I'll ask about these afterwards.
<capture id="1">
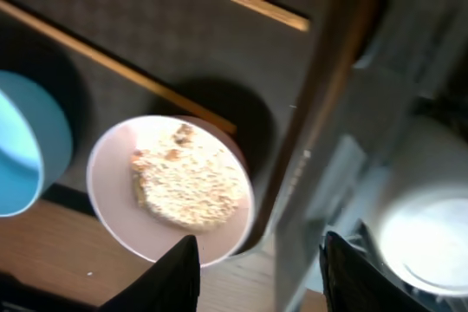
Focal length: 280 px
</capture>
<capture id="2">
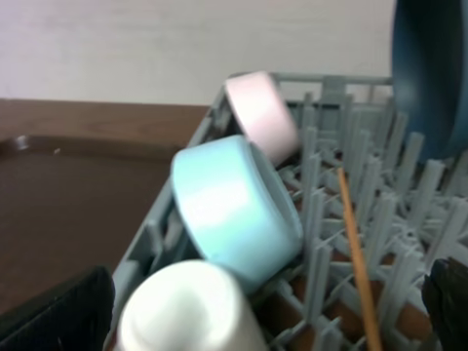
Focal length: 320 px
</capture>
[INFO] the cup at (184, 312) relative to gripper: 0.04 m to the left, 0.05 m down, 0.04 m forward
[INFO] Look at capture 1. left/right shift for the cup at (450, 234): 0.09 m to the right
